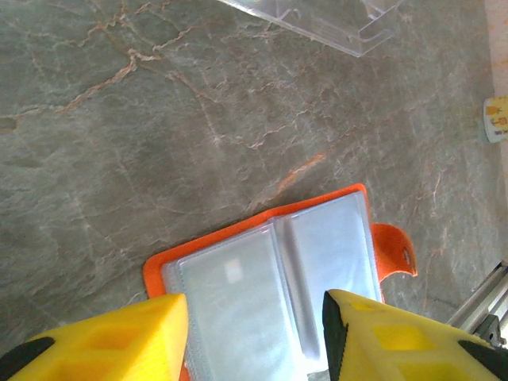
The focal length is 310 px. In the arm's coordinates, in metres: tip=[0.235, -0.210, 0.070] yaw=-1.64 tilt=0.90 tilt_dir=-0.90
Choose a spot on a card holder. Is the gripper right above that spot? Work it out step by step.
Card holder: pixel (275, 278)
Where the gripper would land: (169, 283)
Error right in the image: about 0.055 m
Error up in the image: about -0.003 m
Image right, in the arm's axes = (cos(yaw), sin(yaw)) = (cos(-1.64), sin(-1.64)) = (-0.069, -0.998)
Image up, in the arm's axes = (-sin(yaw), cos(yaw)) = (0.998, -0.069)
Move = error right * image right + error up * image up = 0.055 * (-0.069, -0.998) + (-0.003) * (0.998, -0.069) = (-0.007, -0.055) m
Goal = tip + move = (0.235, -0.210) + (-0.007, -0.055) = (0.228, -0.265) m
Length of the move = sqrt((-0.007)^2 + (-0.055)^2) = 0.055 m
Lined up (within 0.02 m)? 0.055 >= 0.02, so no
